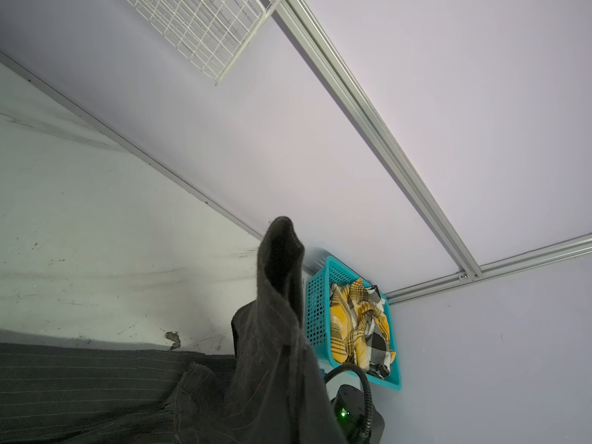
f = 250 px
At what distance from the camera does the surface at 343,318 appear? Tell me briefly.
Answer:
Close to 61 centimetres.
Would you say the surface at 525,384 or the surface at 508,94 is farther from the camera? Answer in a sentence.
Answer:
The surface at 525,384 is more distant.
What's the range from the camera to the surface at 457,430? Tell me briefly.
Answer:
Roughly 61 centimetres.
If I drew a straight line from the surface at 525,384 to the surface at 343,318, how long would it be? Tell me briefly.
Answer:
approx 43 centimetres
